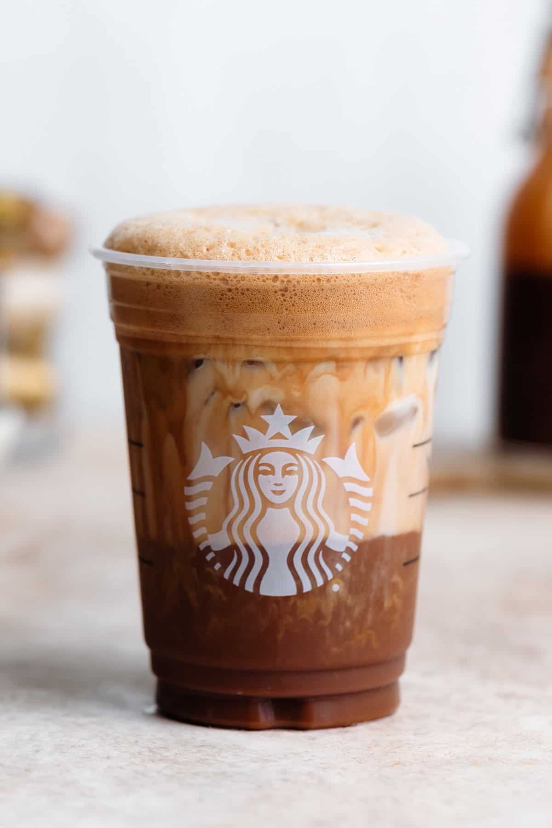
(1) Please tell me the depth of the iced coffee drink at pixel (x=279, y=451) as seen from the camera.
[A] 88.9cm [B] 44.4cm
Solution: B
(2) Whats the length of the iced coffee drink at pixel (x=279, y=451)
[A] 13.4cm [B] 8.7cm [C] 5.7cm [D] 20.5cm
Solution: A
